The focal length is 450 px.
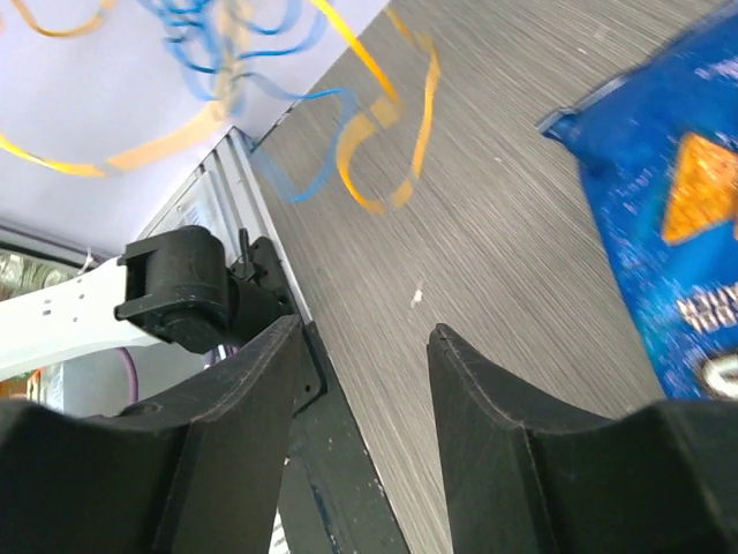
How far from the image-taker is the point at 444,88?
16.33 inches

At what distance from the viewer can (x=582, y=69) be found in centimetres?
33.7

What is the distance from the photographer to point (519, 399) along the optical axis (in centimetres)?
8.3

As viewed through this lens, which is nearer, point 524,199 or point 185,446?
point 185,446

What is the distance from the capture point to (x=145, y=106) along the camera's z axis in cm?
55.7

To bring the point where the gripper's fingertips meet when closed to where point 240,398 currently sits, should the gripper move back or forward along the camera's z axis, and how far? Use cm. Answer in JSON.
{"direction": "back", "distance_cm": 6.4}

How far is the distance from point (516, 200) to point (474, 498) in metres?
0.29

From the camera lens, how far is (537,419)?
7.0cm

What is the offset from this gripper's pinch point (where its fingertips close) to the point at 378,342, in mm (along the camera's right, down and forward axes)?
(9, 36, 227)

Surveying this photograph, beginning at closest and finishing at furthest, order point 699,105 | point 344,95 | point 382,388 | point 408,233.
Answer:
point 699,105, point 382,388, point 408,233, point 344,95

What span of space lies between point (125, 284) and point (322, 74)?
13.53 inches

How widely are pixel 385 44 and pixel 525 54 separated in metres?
0.17

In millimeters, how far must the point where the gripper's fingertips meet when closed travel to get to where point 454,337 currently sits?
35

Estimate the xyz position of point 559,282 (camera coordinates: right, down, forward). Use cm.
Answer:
(12.7, 0.4, 30.3)

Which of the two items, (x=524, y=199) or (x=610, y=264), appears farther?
(x=524, y=199)

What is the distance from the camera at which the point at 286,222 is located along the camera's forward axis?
19.37 inches

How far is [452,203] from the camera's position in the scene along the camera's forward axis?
37.2cm

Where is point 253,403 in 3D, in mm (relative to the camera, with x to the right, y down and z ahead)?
(-24, 26, 94)

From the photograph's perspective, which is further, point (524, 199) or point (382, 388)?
point (382, 388)

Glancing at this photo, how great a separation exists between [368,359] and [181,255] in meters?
0.17

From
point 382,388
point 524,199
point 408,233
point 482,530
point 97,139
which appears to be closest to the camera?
point 482,530

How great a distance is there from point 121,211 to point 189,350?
381 millimetres

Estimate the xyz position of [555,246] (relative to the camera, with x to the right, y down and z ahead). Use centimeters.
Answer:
(12.8, -2.1, 31.2)

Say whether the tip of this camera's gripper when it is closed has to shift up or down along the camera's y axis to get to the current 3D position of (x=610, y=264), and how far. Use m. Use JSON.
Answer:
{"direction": "up", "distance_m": 0.025}

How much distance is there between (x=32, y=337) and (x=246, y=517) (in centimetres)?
33.8

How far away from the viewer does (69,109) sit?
52.6 centimetres

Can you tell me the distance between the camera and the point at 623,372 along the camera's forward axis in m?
0.27
